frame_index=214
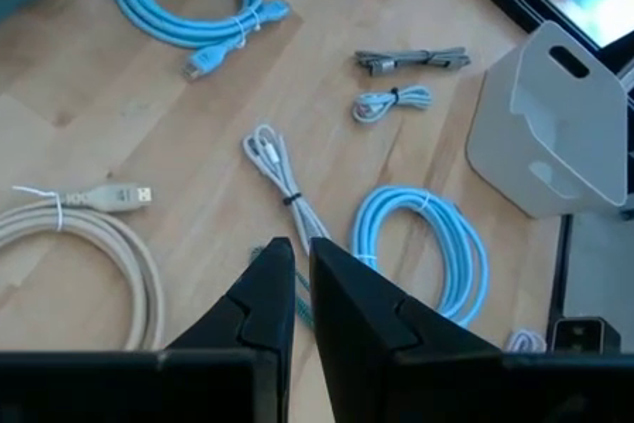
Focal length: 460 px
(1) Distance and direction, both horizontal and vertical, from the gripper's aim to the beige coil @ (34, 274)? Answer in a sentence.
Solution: Centering the claw on the beige coil @ (34, 274) means moving it 14.8 cm to the left and 10.0 cm down.
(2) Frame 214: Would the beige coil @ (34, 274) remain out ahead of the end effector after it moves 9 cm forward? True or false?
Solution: True
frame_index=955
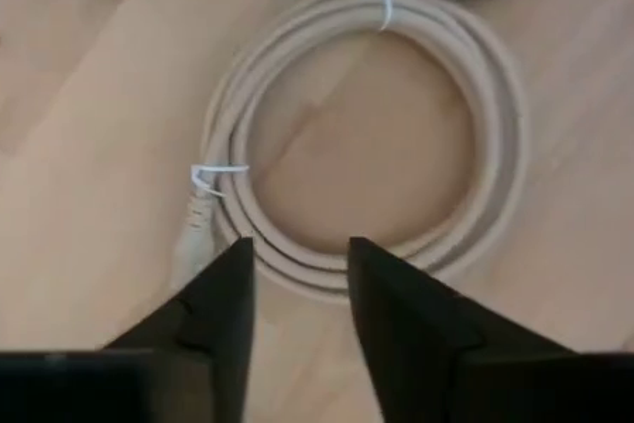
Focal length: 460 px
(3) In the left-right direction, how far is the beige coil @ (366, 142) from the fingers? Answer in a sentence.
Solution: The left-right offset of the beige coil @ (366, 142) with respect to the end effector is 3.8 cm to the right.
